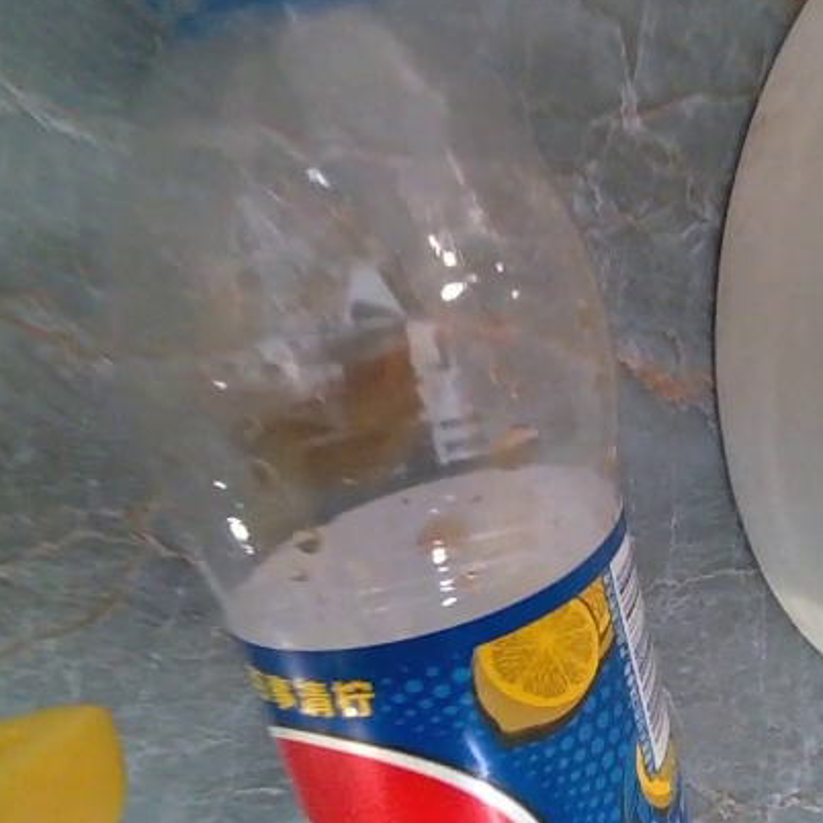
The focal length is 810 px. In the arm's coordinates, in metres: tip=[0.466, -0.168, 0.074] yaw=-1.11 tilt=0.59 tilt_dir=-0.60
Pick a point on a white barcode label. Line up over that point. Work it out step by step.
White barcode label: at (654, 701)
Where the gripper would land: (496, 737)
Gap right in the picture ≈ 0.027 m
Gap up in the picture ≈ -0.004 m
Picture right, in the arm's axes = (cos(yaw), sin(yaw)) = (cos(-1.11), sin(-1.11)) = (0.445, -0.896)
Picture up, in the arm's axes = (-sin(yaw), cos(yaw)) = (0.896, 0.445)
Move = gap right × picture right + gap up × picture up = 0.027 × (0.445, -0.896) + (-0.004) × (0.896, 0.445) = (0.008, -0.026) m
New position = tip + move = (0.466, -0.168) + (0.008, -0.026) = (0.474, -0.194) m
Length of the move = √(0.008² + (-0.026)²) = 0.027 m
Lined up to begin with (within 0.02 m)? 0.027 ≥ 0.02, so no
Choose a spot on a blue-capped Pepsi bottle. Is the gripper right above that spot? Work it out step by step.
Blue-capped Pepsi bottle: at (363, 334)
Where the gripper would land: (496, 737)
Gap right in the picture ≈ -0.009 m
Gap up in the picture ≈ 0.048 m
Picture right, in the arm's axes = (cos(yaw), sin(yaw)) = (cos(-1.11), sin(-1.11)) = (0.445, -0.896)
Picture up, in the arm's axes = (-sin(yaw), cos(yaw)) = (0.896, 0.445)
Move = gap right × picture right + gap up × picture up = -0.009 × (0.445, -0.896) + 0.048 × (0.896, 0.445) = (0.039, 0.029) m
New position = tip + move = (0.466, -0.168) + (0.039, 0.029) = (0.505, -0.139) m
Length of the move = √(0.039² + 0.029²) = 0.049 m
Lined up (within 0.02 m)? 0.049 ≥ 0.02, so no
